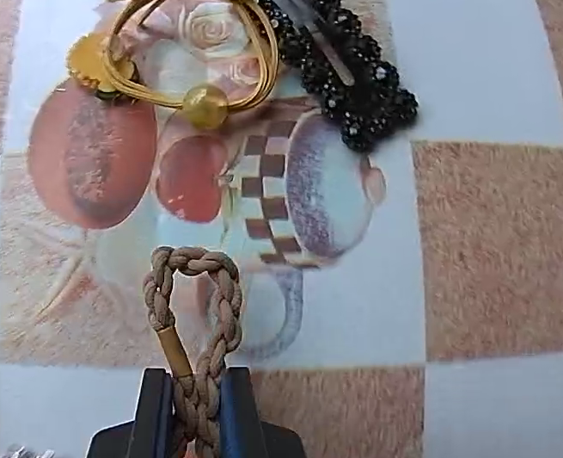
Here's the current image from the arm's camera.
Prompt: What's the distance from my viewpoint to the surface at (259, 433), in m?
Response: Roughly 0.093 meters

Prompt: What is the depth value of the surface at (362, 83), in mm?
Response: Roughly 155 millimeters

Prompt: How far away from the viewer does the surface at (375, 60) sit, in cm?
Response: Roughly 15.6 centimeters

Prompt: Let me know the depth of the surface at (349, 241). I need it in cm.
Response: Roughly 15.2 centimeters

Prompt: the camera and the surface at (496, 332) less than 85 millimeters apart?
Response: Nope

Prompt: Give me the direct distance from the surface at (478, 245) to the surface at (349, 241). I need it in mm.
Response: Roughly 41 millimeters

